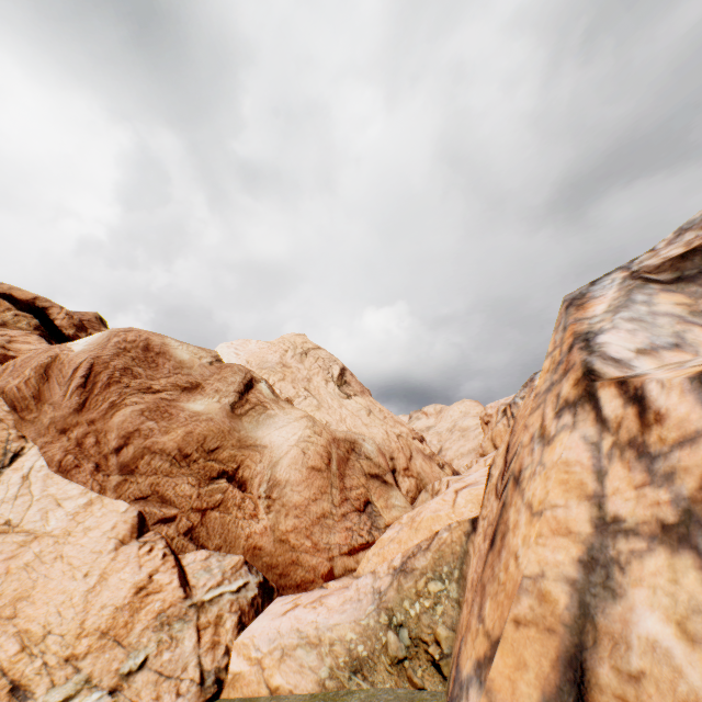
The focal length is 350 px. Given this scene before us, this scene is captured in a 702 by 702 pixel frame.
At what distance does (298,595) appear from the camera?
12664 millimetres

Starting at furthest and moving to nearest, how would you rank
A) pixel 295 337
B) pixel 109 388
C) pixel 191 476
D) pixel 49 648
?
pixel 295 337, pixel 109 388, pixel 191 476, pixel 49 648

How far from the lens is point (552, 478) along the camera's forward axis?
125 inches

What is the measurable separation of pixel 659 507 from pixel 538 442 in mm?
1792

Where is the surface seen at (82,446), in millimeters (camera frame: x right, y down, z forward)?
(-10607, 3796, 13883)

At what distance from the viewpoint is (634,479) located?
237cm

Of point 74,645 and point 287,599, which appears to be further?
point 287,599

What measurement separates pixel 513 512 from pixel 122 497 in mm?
14690

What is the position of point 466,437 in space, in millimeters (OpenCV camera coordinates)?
(17999, 13393, 54594)

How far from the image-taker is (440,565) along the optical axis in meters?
9.14

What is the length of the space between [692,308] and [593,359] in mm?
1403

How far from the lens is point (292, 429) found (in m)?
16.4

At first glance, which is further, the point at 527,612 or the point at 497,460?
the point at 497,460

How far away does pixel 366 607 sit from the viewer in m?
10.0

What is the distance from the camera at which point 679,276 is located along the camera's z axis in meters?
4.14

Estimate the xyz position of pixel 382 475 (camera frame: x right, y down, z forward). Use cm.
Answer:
(163, 648, 1828)

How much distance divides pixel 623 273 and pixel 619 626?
14.3ft

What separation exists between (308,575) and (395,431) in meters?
11.5

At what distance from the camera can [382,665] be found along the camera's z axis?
8.89 metres

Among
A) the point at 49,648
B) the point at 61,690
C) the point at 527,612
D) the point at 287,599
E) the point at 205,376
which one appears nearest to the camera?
the point at 527,612

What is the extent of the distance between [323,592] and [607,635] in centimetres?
1209

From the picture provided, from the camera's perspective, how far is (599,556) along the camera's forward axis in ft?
7.98
